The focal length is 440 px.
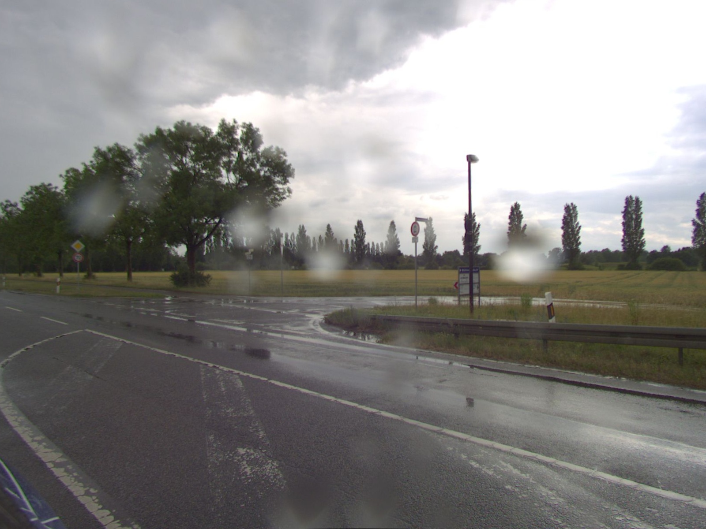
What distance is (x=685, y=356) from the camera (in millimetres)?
7036

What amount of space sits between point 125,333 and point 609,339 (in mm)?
10272

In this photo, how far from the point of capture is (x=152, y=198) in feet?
112

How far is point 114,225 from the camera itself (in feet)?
132

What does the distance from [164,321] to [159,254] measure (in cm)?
3319

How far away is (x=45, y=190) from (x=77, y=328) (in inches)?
2039

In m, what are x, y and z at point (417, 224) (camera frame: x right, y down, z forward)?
(2.61, -1.57, 17.57)

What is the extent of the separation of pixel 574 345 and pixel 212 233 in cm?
3127

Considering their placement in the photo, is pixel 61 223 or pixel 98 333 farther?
pixel 61 223

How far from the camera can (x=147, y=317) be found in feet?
48.4

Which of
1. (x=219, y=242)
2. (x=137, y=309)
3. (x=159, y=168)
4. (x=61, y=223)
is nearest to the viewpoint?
(x=137, y=309)

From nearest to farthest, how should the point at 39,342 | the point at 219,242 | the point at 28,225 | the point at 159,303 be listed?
the point at 39,342
the point at 159,303
the point at 219,242
the point at 28,225

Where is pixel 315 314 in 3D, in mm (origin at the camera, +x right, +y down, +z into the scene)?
(-1354, 1793, 16045)

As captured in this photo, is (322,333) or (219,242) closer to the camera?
(322,333)

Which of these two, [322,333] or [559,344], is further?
[322,333]

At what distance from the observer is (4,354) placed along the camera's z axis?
8032 mm

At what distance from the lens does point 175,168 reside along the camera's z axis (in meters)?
35.2

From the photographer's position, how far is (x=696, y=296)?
26.1 metres

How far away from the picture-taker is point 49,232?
50903 millimetres

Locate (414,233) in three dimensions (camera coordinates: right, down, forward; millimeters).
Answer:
(2529, -1213, 17752)

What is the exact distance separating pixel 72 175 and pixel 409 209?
49.8m

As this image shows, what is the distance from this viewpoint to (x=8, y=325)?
40.4 feet

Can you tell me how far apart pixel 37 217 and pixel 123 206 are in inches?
878
